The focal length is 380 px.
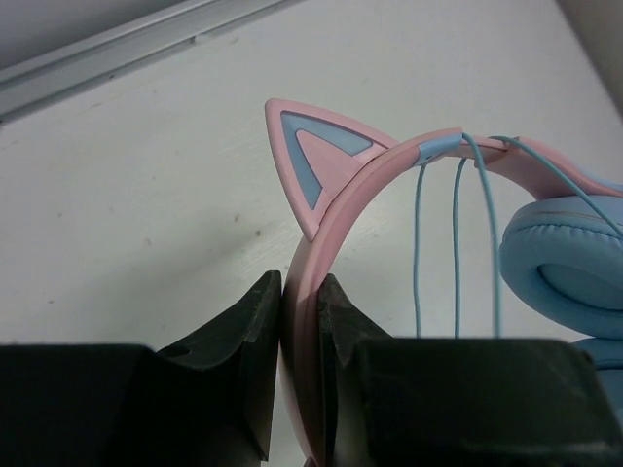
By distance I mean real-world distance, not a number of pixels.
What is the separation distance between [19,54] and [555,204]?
48.6cm

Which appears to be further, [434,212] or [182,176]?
[434,212]

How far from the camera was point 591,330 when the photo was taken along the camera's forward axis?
0.187 m

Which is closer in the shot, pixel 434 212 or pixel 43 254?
pixel 43 254

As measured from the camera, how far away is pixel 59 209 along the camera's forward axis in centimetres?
35.3

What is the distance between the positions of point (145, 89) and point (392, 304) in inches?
13.62

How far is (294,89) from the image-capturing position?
0.424m

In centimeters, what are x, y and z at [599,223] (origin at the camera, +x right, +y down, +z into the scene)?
(12.2, -0.4, 15.9)

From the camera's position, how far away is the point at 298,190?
12.8cm

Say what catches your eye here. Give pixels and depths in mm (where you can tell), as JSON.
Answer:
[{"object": "pink headband", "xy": [336, 209], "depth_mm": 129}, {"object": "thin teal cable", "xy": [456, 243]}]

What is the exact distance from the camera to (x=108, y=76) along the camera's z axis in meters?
0.383

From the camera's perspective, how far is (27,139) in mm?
354

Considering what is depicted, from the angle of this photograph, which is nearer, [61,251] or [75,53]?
[61,251]

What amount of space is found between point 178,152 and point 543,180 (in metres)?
0.327

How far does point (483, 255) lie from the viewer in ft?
1.499

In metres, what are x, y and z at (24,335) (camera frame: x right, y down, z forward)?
(-0.258, 0.092, 0.334)

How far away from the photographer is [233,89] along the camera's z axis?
40.7 cm

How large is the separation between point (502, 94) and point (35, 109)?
0.537 m
